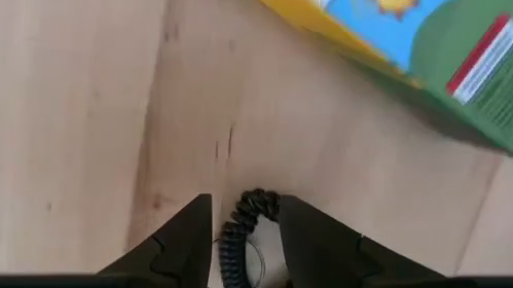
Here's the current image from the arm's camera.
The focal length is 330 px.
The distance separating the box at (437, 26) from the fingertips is 7.6 cm.
